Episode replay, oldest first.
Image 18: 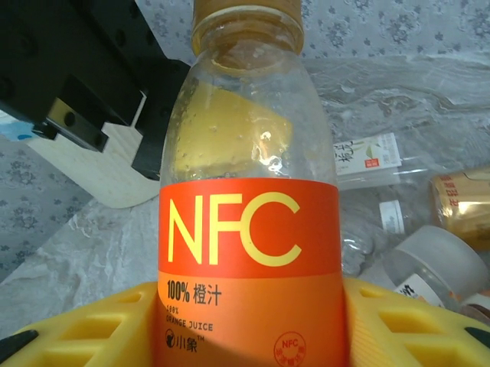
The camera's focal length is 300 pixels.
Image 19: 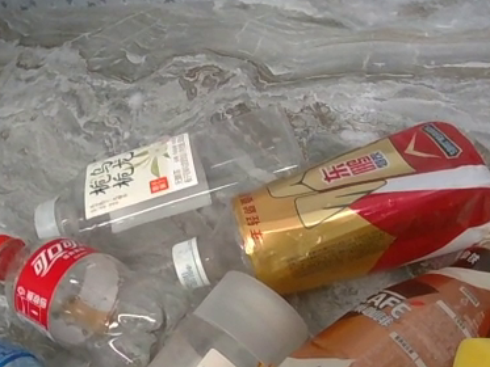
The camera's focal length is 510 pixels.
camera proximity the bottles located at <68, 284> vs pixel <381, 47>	The bottles located at <68, 284>.
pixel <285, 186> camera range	12.0 inches.
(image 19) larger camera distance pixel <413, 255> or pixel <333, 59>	Pixel <333, 59>.
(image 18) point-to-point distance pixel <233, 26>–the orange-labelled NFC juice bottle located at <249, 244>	2.6 inches.
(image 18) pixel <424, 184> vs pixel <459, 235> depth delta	3.6 inches.
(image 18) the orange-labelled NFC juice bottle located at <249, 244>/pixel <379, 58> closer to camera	The orange-labelled NFC juice bottle located at <249, 244>.
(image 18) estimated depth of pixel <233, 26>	3.6 inches.
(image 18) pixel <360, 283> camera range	3.4 inches.
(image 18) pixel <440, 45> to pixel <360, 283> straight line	21.5 inches.
